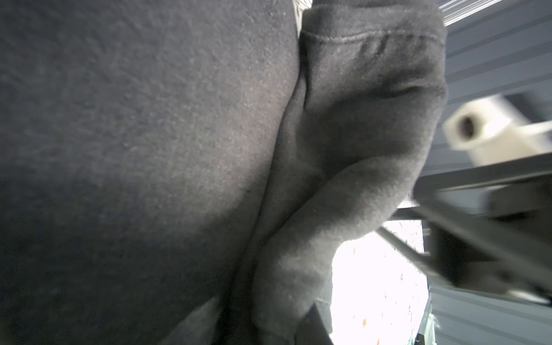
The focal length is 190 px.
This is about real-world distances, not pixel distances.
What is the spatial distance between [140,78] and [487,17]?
0.788m

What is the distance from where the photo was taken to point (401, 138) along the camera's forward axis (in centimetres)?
10.3

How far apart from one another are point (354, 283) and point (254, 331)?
184 millimetres

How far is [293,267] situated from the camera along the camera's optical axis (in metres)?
0.077

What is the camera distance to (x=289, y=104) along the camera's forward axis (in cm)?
12.2

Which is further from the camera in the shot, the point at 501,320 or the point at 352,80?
the point at 501,320

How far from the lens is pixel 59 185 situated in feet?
0.177

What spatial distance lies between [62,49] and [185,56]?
3.1 cm

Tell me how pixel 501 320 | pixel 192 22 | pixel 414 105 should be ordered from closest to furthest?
pixel 192 22
pixel 414 105
pixel 501 320

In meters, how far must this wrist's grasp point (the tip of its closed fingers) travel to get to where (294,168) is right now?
0.056

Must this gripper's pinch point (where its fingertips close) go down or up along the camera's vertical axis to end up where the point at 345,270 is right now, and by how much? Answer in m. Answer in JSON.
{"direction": "down", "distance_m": 0.044}

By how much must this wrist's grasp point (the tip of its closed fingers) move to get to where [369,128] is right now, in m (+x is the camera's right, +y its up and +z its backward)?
(0.053, 0.074, -0.014)

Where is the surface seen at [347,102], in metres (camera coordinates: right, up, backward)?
(0.044, 0.040, -0.119)

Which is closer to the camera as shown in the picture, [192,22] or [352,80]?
[192,22]

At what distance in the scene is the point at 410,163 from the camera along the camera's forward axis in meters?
0.100

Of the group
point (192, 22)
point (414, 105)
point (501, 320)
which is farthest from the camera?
point (501, 320)

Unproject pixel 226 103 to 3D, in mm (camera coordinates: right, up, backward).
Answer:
(-20, 26, -79)

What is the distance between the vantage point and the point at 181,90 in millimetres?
66

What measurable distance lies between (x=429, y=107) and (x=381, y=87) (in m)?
0.027

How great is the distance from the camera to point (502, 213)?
3.42 inches

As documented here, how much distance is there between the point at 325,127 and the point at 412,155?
0.158ft

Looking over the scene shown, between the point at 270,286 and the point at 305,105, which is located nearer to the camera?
the point at 270,286

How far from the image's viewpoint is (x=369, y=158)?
10.6cm

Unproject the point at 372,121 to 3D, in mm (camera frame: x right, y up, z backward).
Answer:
(55, 27, -109)

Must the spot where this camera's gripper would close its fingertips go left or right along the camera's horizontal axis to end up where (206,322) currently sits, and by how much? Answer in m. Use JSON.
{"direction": "left", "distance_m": 0.030}

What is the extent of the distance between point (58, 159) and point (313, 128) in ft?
0.364

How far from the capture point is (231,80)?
0.080 m
